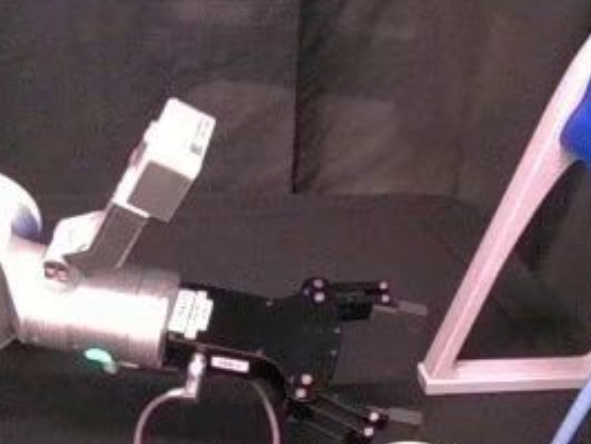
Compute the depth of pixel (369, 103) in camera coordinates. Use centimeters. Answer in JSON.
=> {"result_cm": 92.3}
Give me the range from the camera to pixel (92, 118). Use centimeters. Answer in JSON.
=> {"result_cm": 87.7}
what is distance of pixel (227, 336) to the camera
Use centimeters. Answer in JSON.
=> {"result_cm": 48.9}
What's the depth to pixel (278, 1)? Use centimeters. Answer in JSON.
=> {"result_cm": 85.1}
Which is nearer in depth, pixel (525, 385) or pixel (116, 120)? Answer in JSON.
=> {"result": "pixel (525, 385)"}
